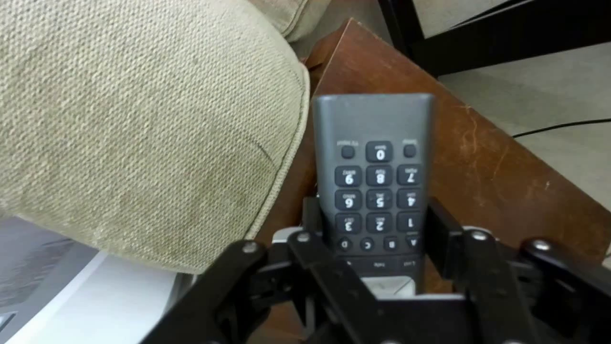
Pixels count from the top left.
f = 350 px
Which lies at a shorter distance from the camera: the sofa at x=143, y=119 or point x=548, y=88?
The sofa at x=143, y=119.
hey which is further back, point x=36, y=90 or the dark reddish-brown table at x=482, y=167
The dark reddish-brown table at x=482, y=167.
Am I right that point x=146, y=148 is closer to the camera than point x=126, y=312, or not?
Yes.
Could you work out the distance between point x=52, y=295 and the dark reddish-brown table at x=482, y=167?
0.547 metres.
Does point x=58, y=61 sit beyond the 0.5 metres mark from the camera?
No.
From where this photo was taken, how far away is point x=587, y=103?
1.428 metres.
